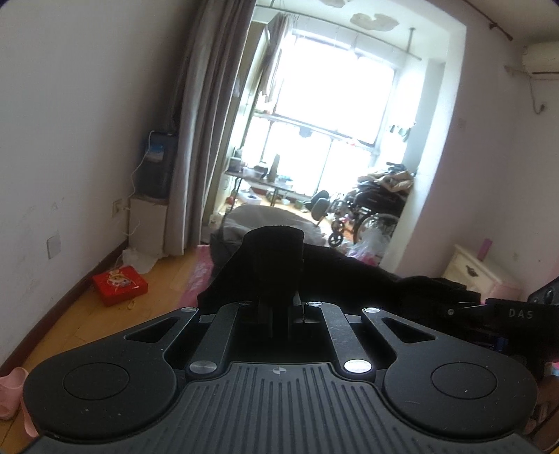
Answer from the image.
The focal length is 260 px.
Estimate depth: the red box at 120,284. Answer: 40.8 in.
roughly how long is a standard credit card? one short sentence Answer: A standard credit card is about 8.6 cm long.
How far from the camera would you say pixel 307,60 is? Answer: 90.8 in.
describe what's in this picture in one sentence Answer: A gripper holds up a dark crumpled cloth in a room with a tall bright window, long curtains, pale walls and a cluttered area by the window.
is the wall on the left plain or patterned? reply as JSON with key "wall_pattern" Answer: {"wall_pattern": "plain"}
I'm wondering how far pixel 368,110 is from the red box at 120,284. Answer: 109.4 in.
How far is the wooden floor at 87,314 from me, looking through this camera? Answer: 33.8 in.
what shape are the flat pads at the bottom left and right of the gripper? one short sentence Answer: They are rounded, like discs.
